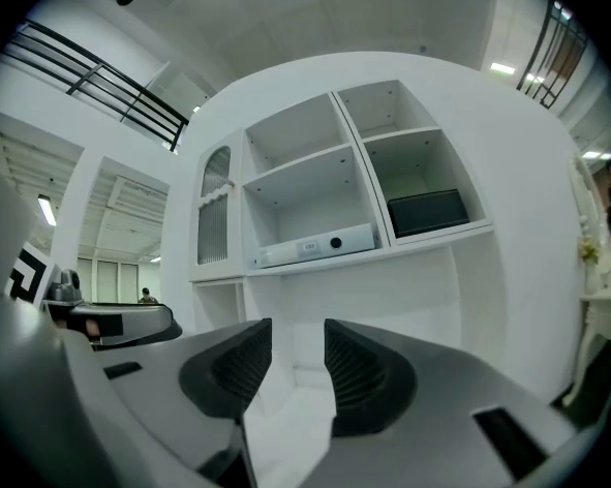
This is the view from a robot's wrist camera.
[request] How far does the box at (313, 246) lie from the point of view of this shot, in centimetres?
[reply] roughly 39.1 cm
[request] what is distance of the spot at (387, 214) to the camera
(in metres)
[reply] roughly 0.350 m
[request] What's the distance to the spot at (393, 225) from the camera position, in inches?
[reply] roughly 13.8 in
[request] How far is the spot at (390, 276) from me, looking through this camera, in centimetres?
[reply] roughly 54.9 cm
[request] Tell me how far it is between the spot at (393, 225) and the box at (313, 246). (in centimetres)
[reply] roughly 20.1 cm
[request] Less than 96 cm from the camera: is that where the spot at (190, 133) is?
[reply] no
